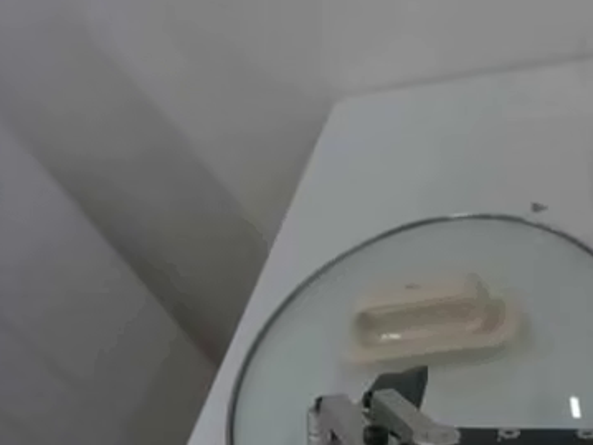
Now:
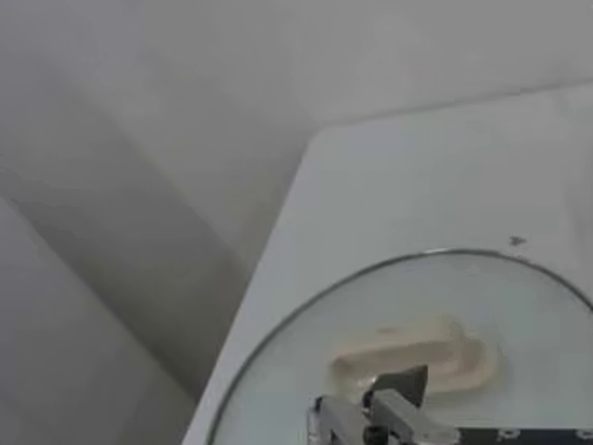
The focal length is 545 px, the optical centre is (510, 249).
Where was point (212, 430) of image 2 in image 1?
[238, 383]
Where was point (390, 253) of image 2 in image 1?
[412, 218]
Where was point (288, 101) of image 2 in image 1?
[310, 68]
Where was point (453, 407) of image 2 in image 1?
[475, 363]
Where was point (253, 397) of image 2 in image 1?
[278, 352]
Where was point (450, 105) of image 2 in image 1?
[471, 74]
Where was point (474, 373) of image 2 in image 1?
[497, 331]
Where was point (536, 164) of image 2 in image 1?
[557, 133]
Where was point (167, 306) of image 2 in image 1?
[189, 272]
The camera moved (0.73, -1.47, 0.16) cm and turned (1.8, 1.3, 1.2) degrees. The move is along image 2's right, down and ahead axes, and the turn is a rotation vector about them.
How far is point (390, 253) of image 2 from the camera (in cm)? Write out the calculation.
Same point in image 1: (412, 218)
Lens distortion: small
Corrected for the turn = (412, 218) rotated by (-1.8, -1.3, -1.2) degrees = (399, 237)
Shift in y = 237 - 253 = -16 px
Pixels from centre = 237 - 249 = -12 px
Depth = (focal length · move down - pixels from centre · move ahead) / shift = (545 · (-1.47) - (-12) · 0.16) / (-16) = (-801.15 - (-1.92)) / (-16) = -799.23 / (-16) = 50.0 cm
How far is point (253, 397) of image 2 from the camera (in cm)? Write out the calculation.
Same point in image 1: (278, 352)
Lens distortion: small
Corrected for the turn = (278, 352) rotated by (-1.8, -1.3, -1.2) degrees = (264, 376)
Shift in y = 376 - 397 = -21 px
Pixels from centre = 376 - 249 = 127 px
Depth = (focal length · move down - pixels from centre · move ahead) / shift = (545 · (-1.47) - 127 · 0.16) / (-21) = (-801.15 - 20.32) / (-21) = -821.47 / (-21) = 39.1 cm
